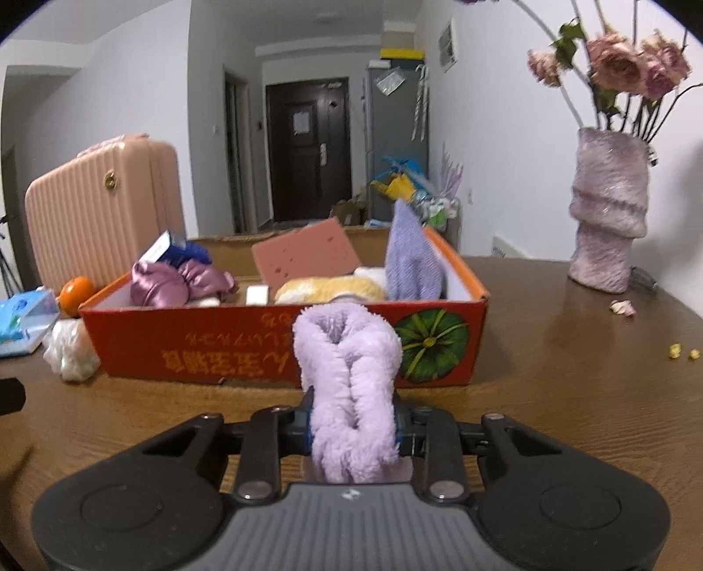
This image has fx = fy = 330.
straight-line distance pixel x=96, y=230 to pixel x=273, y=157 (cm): 443.3
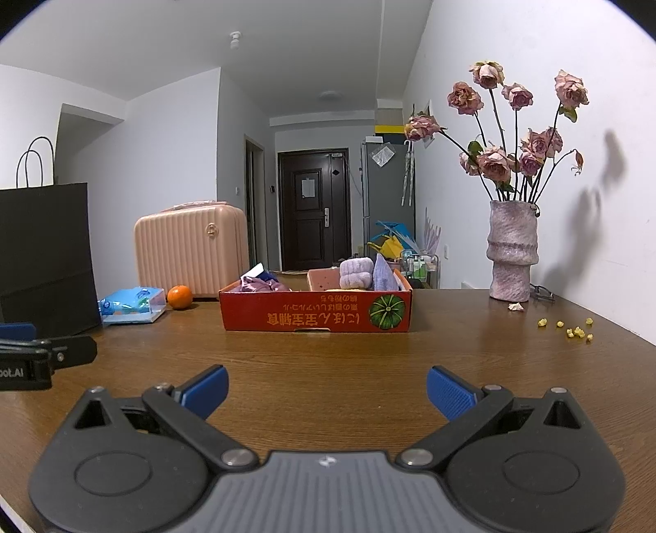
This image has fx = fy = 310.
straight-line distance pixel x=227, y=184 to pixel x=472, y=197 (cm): 255.5
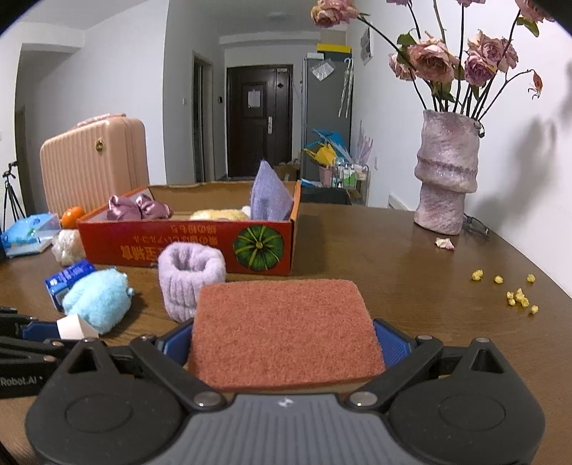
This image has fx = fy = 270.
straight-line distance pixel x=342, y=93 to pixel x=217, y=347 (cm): 307.9
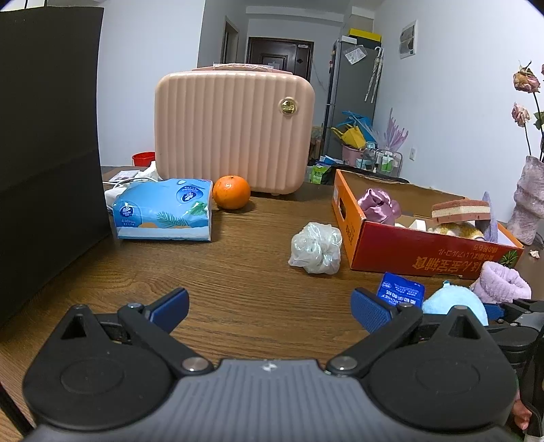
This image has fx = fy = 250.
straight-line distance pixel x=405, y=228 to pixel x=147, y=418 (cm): 30.1
